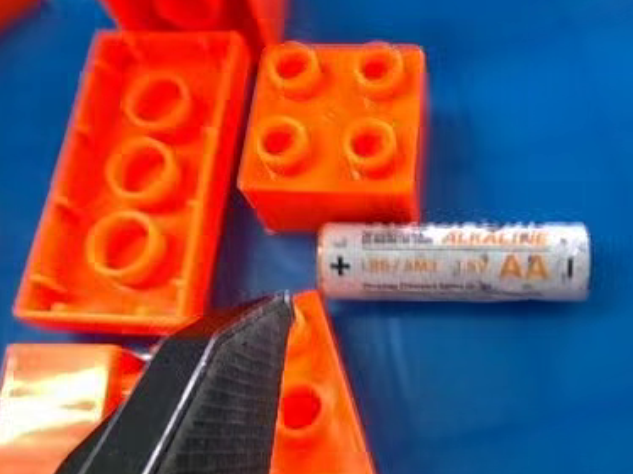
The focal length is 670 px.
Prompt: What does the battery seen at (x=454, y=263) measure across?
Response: 0.6 in.

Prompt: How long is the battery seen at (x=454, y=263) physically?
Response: 1.9 in.

